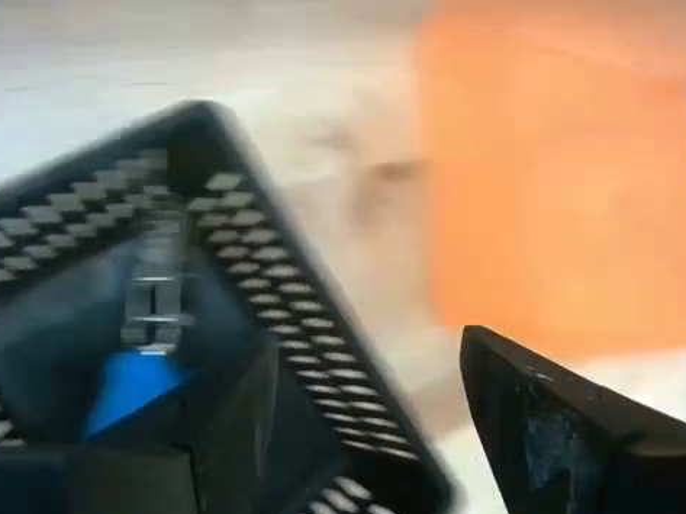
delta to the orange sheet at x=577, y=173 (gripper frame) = Right: 13.5 cm, up: 1.2 cm, forward: 18.4 cm.
